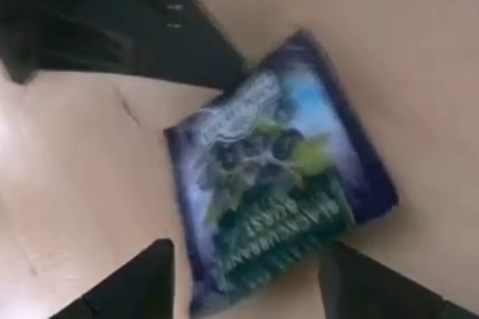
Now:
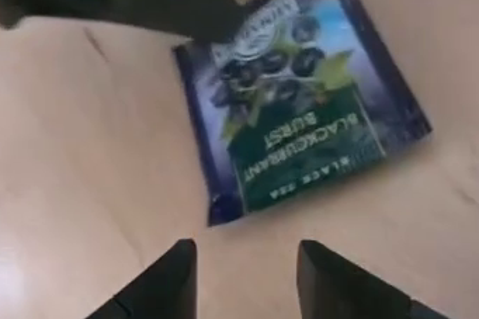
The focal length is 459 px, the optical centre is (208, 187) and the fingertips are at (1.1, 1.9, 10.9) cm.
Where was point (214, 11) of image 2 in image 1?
[215, 62]
